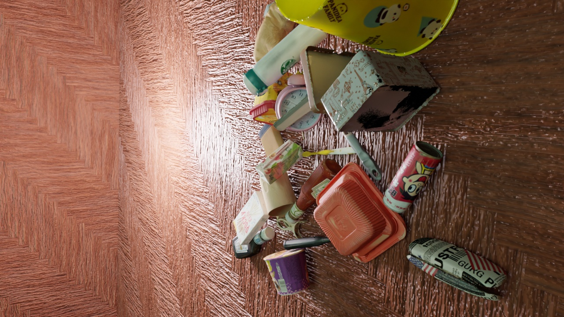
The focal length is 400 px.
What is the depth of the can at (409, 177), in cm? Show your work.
Opposite edges: (433, 145), (392, 210)
Actual size ≈ 14.1 cm
Apparent size = √((433 − 392)² + (210 − 145)²) = 77 px
Depth = focal length × actual size ÷ apparent size = 400 × 14.1 ÷ 77 = 73.2 cm
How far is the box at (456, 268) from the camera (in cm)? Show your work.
Opposite edges: (409, 245), (499, 285)
Actual size ≈ 16.6 cm
Apparent size = √((499 − 409)² + (285 − 245)²) = 98 px
Depth = focal length × actual size ÷ apparent size = 400 × 16.6 ÷ 98 = 67.8 cm
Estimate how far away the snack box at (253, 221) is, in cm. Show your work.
Opposite edges: (260, 191), (240, 244)
Actual size ≈ 16.4 cm
Apparent size = √((260 − 240)² + (244 − 191)²) = 57 px
Depth = focal length × actual size ÷ apparent size = 400 × 16.4 ÷ 57 = 115.1 cm
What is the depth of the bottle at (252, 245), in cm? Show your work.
Opposite edges: (232, 248), (275, 234)
Actual size ≈ 13.6 cm
Apparent size = √((275 − 232)² + (248 − 234)²) = 45 px
Depth = focal length × actual size ÷ apparent size = 400 × 13.6 ÷ 45 = 120.9 cm
